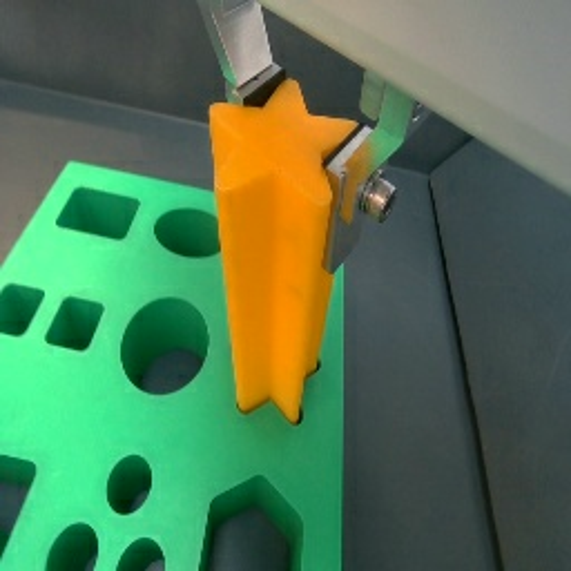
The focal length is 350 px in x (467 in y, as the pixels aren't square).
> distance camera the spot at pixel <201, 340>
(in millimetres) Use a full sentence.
The camera sees the spot at pixel <201, 340> at a depth of 242 millimetres.
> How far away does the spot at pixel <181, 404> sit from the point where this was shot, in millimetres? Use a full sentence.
The depth of the spot at pixel <181, 404> is 196 millimetres.
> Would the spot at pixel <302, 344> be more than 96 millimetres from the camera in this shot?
yes
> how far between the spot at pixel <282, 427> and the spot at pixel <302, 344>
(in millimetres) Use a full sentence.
The spot at pixel <282, 427> and the spot at pixel <302, 344> sit about 60 millimetres from each other.
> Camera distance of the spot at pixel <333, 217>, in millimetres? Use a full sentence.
Seen from the camera, the spot at pixel <333, 217> lies at a depth of 113 millimetres.
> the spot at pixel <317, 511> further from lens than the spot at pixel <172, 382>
no
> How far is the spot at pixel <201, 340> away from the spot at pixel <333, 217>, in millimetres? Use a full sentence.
From the spot at pixel <201, 340> to the spot at pixel <333, 217> it is 154 millimetres.
